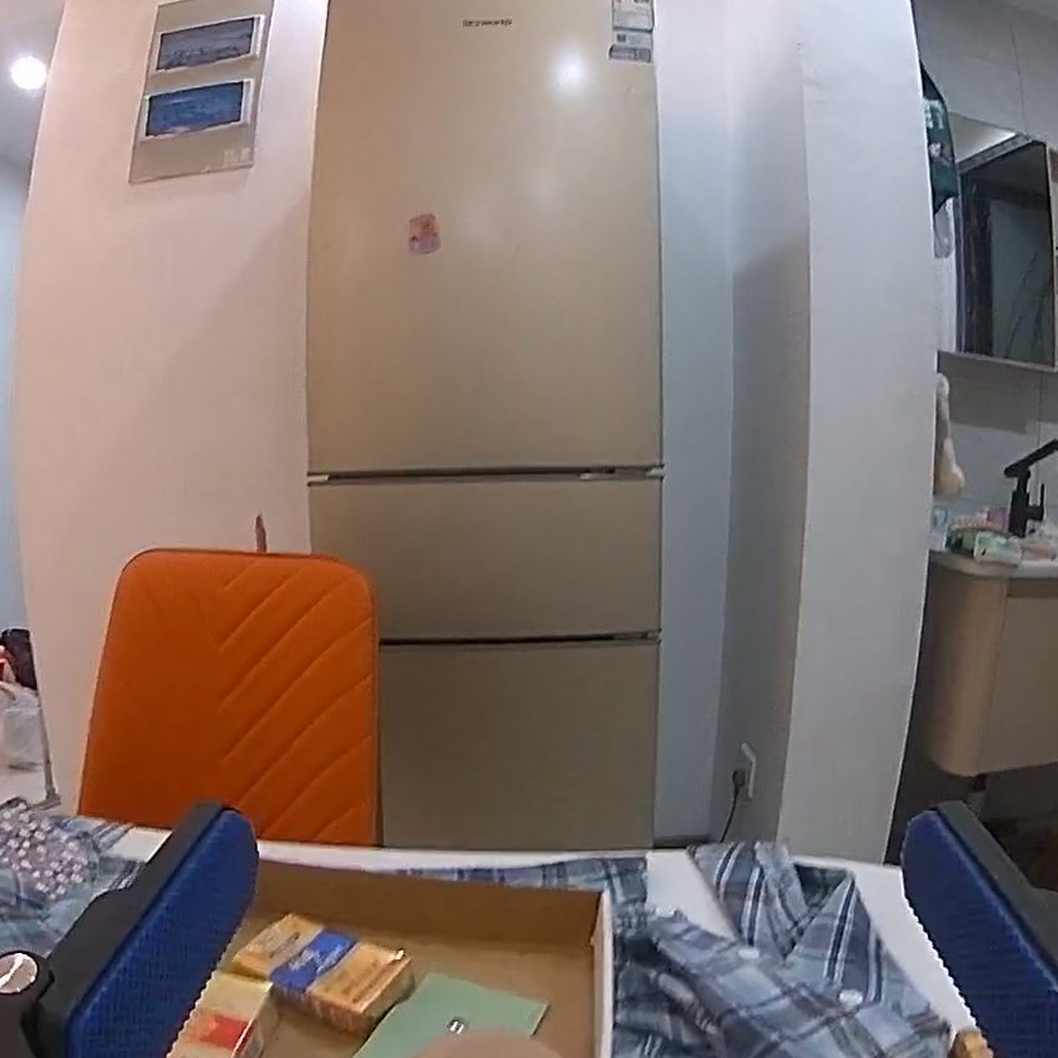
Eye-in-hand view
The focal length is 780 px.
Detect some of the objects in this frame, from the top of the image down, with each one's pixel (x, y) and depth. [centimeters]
orange chair: [247, 681], 70.2 cm
yellow blue small box: [348, 982], 34.1 cm

